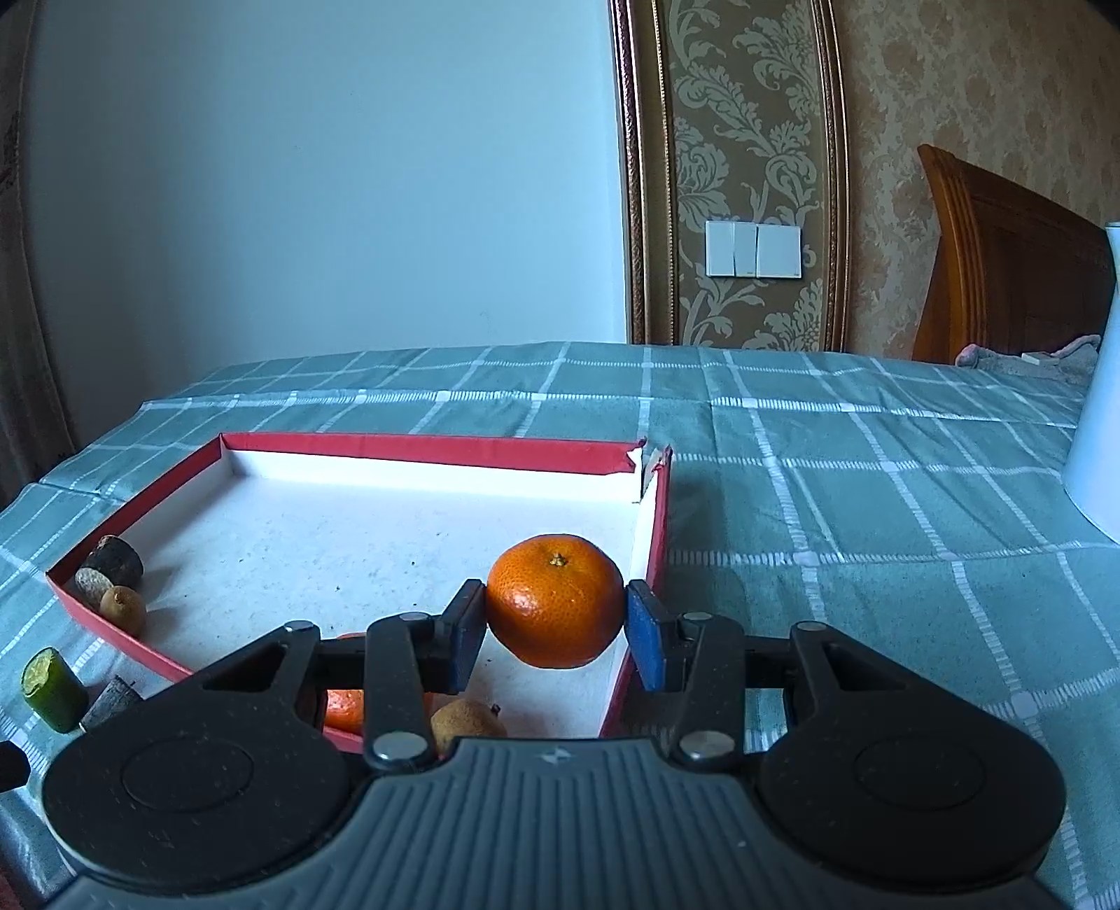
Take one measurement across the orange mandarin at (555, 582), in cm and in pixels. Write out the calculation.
Actual span ≈ 3.5 cm
Opposite edges: (555, 534), (555, 669)
Apparent span = 669 - 534 = 135 px
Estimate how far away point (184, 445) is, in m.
0.418
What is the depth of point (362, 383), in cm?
52.6
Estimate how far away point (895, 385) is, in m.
0.443
